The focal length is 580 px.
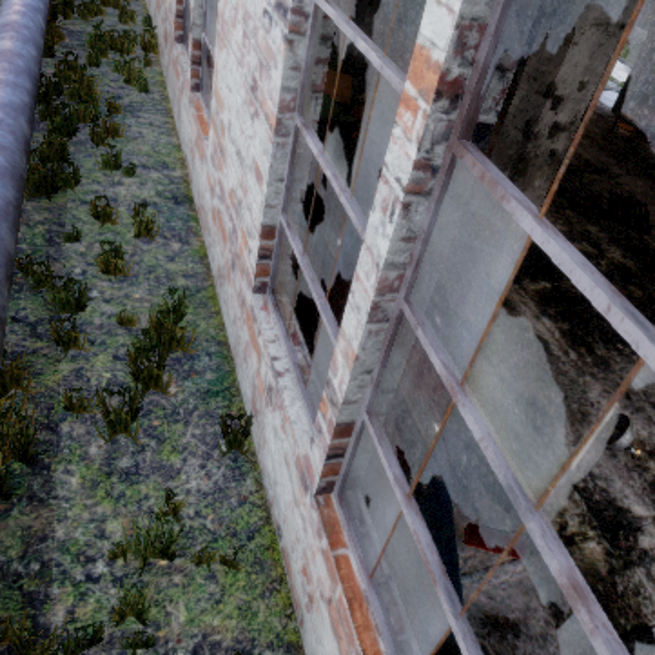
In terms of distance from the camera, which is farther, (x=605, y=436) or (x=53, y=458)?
(x=605, y=436)

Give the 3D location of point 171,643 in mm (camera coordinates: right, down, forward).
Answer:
(-975, 2034, 3963)

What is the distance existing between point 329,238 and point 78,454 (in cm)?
312

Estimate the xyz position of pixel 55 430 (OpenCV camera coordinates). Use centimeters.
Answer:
(-215, 83, 502)

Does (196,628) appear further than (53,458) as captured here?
No

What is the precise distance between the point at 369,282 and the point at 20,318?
4452 millimetres

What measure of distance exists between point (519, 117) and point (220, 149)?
3.21 m

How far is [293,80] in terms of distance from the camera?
3.85 m

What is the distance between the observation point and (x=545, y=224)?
172 centimetres

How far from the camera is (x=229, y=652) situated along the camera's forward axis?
156 inches

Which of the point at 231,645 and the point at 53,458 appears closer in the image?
the point at 231,645

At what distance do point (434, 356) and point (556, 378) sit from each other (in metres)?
4.69

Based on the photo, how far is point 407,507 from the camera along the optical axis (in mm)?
2702

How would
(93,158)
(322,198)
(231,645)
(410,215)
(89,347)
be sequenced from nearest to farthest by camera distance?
(410,215) → (231,645) → (89,347) → (322,198) → (93,158)

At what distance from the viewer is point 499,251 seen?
22.8 ft

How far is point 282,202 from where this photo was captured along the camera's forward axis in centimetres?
443

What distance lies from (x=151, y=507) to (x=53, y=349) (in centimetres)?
194

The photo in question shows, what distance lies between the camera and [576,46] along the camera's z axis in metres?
5.32

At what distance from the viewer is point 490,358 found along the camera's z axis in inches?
257

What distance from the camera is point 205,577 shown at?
431 cm

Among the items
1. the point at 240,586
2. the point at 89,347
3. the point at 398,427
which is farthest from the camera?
the point at 89,347

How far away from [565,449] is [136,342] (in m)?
4.31

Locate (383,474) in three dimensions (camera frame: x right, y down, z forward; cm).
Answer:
(52, 127, 505)
